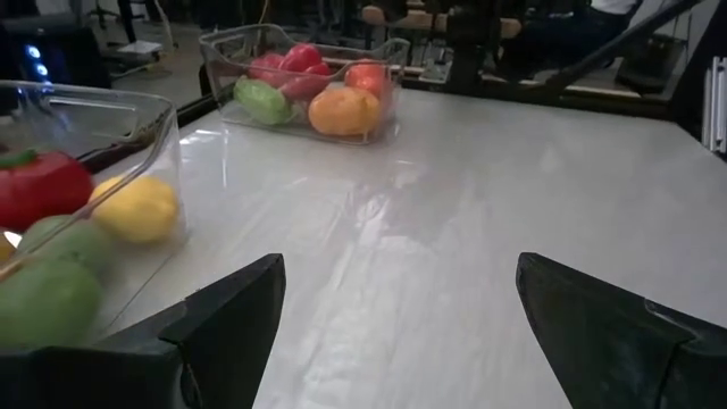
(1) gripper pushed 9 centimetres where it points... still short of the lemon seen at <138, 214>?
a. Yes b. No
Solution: a
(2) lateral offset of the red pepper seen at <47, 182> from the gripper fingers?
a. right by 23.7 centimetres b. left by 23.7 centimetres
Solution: b
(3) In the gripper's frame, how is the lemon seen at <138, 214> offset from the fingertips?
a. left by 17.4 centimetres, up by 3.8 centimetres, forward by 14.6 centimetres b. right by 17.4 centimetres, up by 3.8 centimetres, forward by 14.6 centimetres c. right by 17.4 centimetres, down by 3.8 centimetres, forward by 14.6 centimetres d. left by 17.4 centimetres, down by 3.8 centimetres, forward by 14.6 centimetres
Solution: d
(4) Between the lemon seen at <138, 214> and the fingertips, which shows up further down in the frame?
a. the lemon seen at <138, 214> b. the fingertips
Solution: b
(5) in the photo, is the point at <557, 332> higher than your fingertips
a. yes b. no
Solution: b
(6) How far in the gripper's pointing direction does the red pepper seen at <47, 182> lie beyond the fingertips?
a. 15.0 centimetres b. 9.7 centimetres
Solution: a
